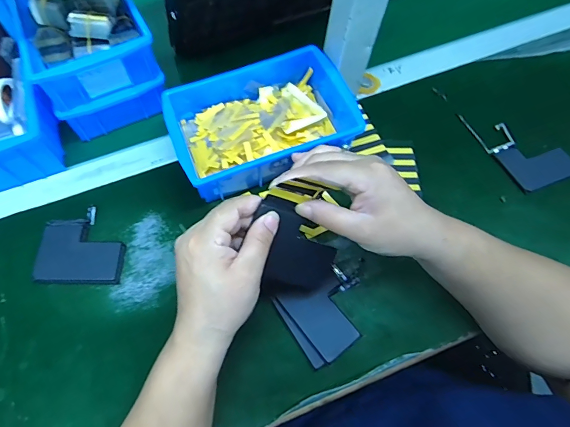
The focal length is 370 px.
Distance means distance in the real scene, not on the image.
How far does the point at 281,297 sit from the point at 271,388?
8.1cm

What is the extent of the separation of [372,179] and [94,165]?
34.5 centimetres

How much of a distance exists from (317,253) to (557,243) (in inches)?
10.45

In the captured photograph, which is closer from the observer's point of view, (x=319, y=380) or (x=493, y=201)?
(x=319, y=380)

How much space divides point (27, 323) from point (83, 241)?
0.094 metres

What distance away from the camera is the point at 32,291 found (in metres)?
0.369

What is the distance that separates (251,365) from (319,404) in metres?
0.069

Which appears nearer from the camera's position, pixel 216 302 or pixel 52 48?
pixel 216 302

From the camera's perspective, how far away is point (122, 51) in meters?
0.375

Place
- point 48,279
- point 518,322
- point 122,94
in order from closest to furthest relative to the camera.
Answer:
point 518,322, point 48,279, point 122,94

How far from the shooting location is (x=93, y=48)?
0.385 m

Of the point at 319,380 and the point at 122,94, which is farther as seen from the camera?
the point at 122,94

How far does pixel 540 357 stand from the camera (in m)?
0.347

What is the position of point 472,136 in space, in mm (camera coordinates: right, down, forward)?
(232, -99, 490)

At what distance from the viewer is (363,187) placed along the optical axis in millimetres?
275

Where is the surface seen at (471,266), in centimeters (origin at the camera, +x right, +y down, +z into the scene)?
(14.0, 3.9, 30.7)

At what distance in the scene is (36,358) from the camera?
0.346 meters

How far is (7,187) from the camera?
406mm

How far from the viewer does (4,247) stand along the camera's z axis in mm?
386

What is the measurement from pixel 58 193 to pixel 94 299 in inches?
5.60

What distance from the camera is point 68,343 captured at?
0.352 metres

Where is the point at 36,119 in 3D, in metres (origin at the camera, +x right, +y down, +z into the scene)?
(-0.277, -0.104, 0.380)

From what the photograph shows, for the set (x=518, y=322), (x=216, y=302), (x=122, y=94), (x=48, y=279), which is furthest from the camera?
(x=122, y=94)
